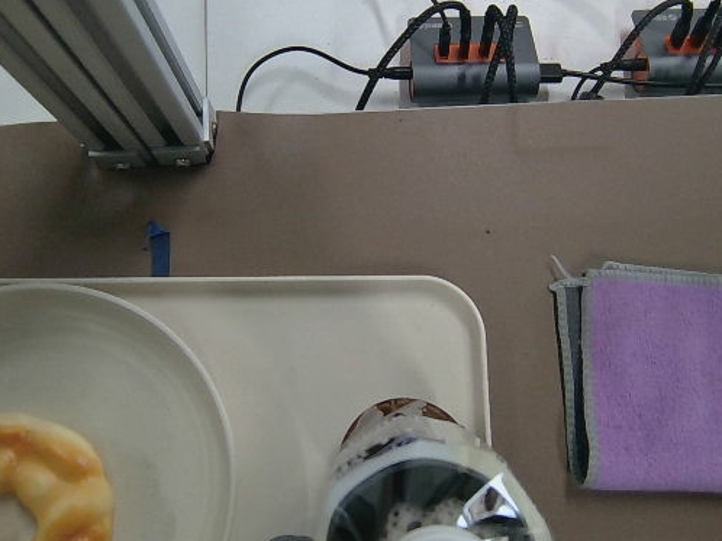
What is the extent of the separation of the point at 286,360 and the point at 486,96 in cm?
22.4

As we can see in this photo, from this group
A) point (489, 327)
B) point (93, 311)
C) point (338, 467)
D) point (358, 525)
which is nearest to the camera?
point (358, 525)

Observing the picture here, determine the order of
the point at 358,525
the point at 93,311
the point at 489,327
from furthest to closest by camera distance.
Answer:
the point at 489,327
the point at 93,311
the point at 358,525

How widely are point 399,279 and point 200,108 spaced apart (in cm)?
14.1

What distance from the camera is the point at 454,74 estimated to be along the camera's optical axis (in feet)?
1.58

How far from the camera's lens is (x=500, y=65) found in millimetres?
471

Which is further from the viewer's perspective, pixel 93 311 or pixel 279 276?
pixel 279 276

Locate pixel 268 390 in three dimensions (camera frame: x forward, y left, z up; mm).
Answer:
(362, 49, -64)

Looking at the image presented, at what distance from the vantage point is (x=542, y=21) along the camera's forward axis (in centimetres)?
52.5

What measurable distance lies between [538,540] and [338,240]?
23.3 cm

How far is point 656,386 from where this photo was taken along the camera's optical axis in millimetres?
354

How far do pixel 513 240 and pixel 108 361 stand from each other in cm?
23.1

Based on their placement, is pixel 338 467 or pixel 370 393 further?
pixel 370 393

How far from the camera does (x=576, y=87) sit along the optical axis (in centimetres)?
50.0

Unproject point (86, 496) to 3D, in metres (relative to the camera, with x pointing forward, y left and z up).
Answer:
(0.320, 0.128, -0.106)

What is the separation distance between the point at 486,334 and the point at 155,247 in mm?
191

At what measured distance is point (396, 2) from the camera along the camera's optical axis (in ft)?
1.73

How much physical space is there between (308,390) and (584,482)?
150 millimetres

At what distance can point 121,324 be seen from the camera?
348 millimetres

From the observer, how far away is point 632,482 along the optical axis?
338 millimetres

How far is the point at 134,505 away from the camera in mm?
345

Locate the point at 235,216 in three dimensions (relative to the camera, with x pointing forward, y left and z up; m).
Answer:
(0.382, 0.071, 0.031)
